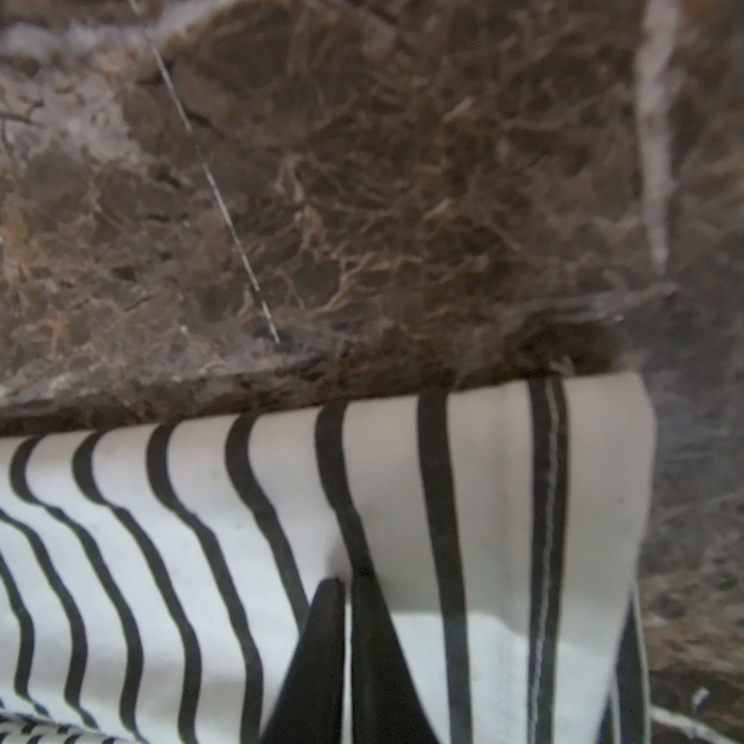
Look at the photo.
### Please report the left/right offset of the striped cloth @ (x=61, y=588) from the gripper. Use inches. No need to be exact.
3in to the left

